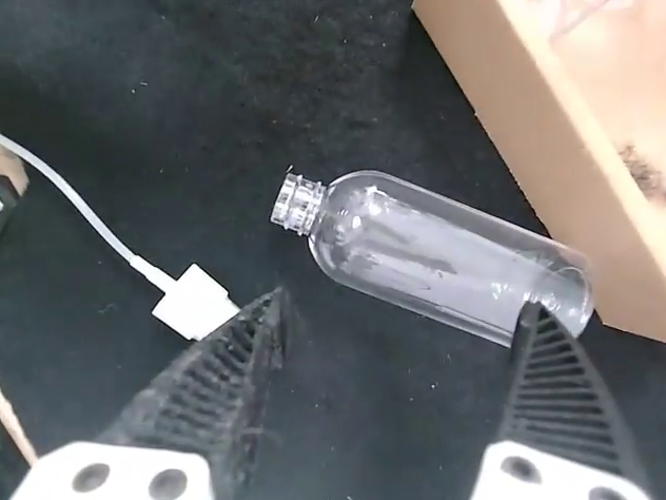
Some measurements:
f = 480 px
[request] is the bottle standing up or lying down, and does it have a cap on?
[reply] lying down, no cap
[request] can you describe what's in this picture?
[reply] an open gripper is over a black surface with a clear plastic bottle, a white cable with a white connector, and part of a tan box at the right.
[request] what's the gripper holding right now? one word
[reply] nothing
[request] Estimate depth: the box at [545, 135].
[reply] That's 16.0 cm.
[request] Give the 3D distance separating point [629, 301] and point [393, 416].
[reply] Somewhere around 9.8 cm.
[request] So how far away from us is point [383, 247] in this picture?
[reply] It's about 15.5 cm away.
